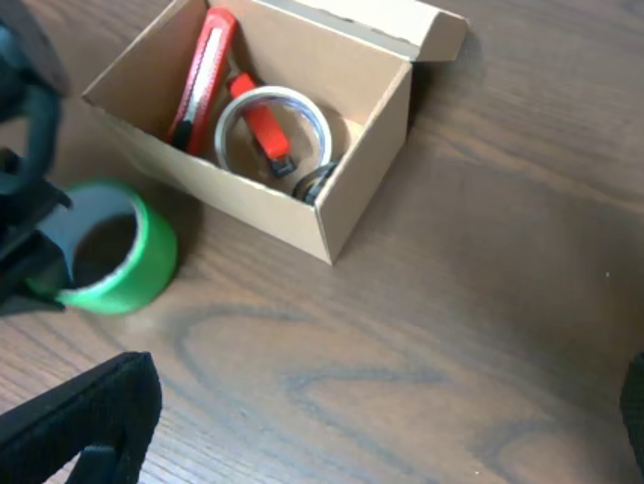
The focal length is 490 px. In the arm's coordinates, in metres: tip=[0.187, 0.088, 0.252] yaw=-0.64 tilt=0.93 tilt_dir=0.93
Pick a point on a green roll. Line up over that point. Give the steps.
Green roll: at (121, 292)
Where the gripper would land: (387, 453)
Offset right in the image ≈ -0.177 m
Offset up in the image ≈ 0.091 m
Image right, in the arm's axes = (cos(yaw), sin(yaw)) = (cos(-0.64), sin(-0.64)) = (0.802, -0.597)
Image up, in the arm's axes = (-sin(yaw), cos(yaw)) = (0.597, 0.802)
Move = offset right * image right + offset up * image up = -0.177 * (0.802, -0.597) + 0.091 * (0.597, 0.802) = (-0.088, 0.179) m
New position = tip + move = (0.187, 0.088) + (-0.088, 0.179) = (0.099, 0.267) m
Distance to move = sqrt((-0.088)^2 + 0.179^2) = 0.199 m
Lined up before the move (within 0.02 m)? 0.199 >= 0.02, so no
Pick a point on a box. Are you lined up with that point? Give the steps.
Box: at (336, 35)
Where the gripper would land: (387, 453)
Offset right in the image ≈ -0.041 m
Offset up in the image ≈ 0.280 m
Image right, in the arm's axes = (cos(yaw), sin(yaw)) = (cos(-0.64), sin(-0.64)) = (0.802, -0.597)
Image up, in the arm's axes = (-sin(yaw), cos(yaw)) = (0.597, 0.802)
Move = offset right * image right + offset up * image up = -0.041 * (0.802, -0.597) + 0.280 * (0.597, 0.802) = (0.134, 0.249) m
New position = tip + move = (0.187, 0.088) + (0.134, 0.249) = (0.321, 0.337) m
Distance to move = sqrt(0.134^2 + 0.249^2) = 0.283 m
Lined up (within 0.02 m)? 0.283 >= 0.02, so no
